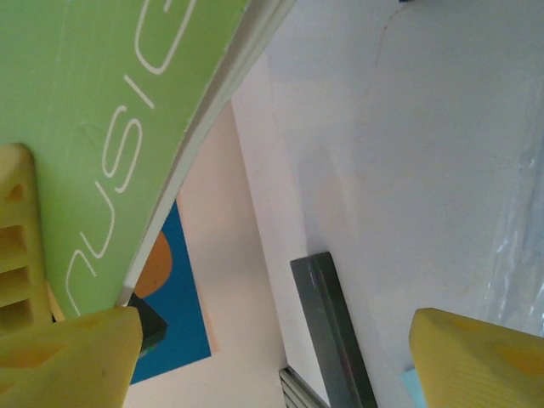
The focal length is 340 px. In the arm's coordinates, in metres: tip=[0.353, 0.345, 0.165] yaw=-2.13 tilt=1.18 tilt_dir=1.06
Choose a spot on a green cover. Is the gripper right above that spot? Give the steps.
Green cover: at (110, 128)
Spot straight below the gripper: right of the picture
Gap right in the picture ≈ -0.023 m
Gap up in the picture ≈ 0.053 m
Picture right, in the arm's axes = (cos(yaw), sin(yaw)) = (cos(-2.13), sin(-2.13)) = (-0.531, -0.848)
Picture up, in the arm's axes = (-sin(yaw), cos(yaw)) = (0.848, -0.531)
Move = gap right × picture right + gap up × picture up = -0.023 × (-0.531, -0.848) + 0.053 × (0.848, -0.531) = (0.057, -0.009) m
New position = tip + move = (0.353, 0.345) + (0.057, -0.009) = (0.410, 0.336) m
Distance to move = √(0.057² + (-0.009)²) = 0.058 m
Lined up (within 0.02 m)? 0.058 ≥ 0.02, so no
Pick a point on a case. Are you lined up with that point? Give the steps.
Case: at (331, 331)
Spot straight below the gripper: right of the picture
Gap right in the picture ≈ -0.142 m
Gap up in the picture ≈ -0.221 m
Picture right, in the arm's axes = (cos(yaw), sin(yaw)) = (cos(-2.13), sin(-2.13)) = (-0.531, -0.848)
Picture up, in the arm's axes = (-sin(yaw), cos(yaw)) = (0.848, -0.531)
Move = gap right × picture right + gap up × picture up = -0.142 × (-0.531, -0.848) + (-0.221) × (0.848, -0.531) = (-0.112, 0.238) m
New position = tip + move = (0.353, 0.345) + (-0.112, 0.238) = (0.241, 0.583) m
Distance to move = √((-0.112)² + 0.238²) = 0.263 m
Lined up (within 0.02 m)? 0.263 ≥ 0.02, so no
